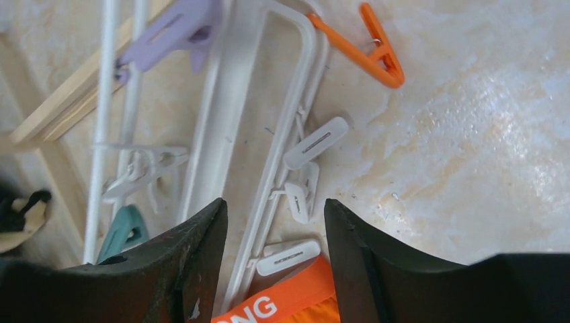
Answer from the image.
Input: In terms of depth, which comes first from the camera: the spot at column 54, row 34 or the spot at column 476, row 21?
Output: The spot at column 476, row 21
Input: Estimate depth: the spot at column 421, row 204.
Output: 8.2 inches
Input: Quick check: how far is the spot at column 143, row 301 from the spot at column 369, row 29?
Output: 8.1 inches
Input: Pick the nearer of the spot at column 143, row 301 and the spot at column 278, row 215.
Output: The spot at column 143, row 301
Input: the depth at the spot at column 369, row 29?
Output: 7.9 inches
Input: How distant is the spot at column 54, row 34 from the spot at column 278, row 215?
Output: 12.6 inches
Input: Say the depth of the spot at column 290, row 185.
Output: 8.2 inches
